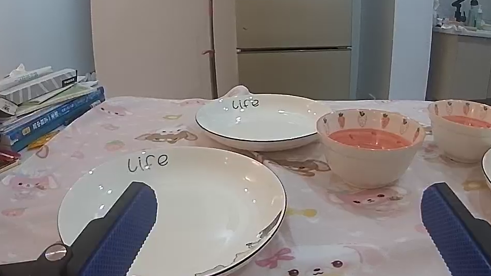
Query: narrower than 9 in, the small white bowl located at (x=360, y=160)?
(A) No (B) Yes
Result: B
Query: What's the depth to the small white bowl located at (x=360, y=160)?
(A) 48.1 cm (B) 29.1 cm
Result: B
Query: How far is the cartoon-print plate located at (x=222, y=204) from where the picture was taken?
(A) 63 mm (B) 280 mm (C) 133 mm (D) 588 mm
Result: B
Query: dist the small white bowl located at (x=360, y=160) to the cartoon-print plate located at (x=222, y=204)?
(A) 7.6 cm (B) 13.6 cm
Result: B
